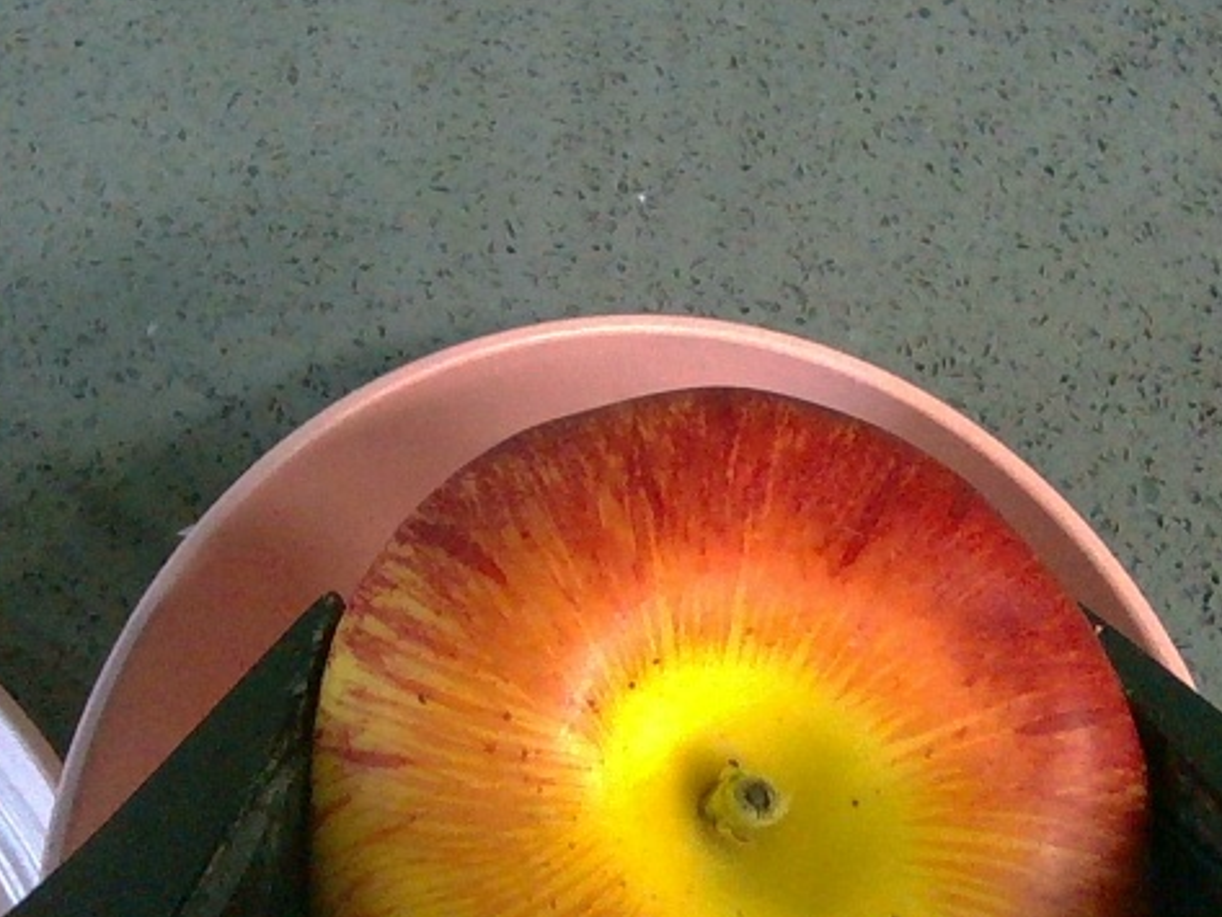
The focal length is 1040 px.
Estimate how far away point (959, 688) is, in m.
0.07
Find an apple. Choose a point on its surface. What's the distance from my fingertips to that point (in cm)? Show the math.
Where the fingertips would meet: at (671, 609), depth ~ 10.2 cm
Apple: at (711, 701), depth ~ 7.5 cm
Ahead = object depth - fingertip depth = 7.5 - 10.2 = -2.7 cm
Right of the fingertips ~ 0.1 cm
Down from the fingertips ~ 0.1 cm
Total distance = sqrt(ahead**2 + right**2 + down**2) = sqrt((-2.7)**2 + 0.1**2 + 0.1**2) = 2.7 cm
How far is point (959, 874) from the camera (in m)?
0.07
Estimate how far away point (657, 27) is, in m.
0.24
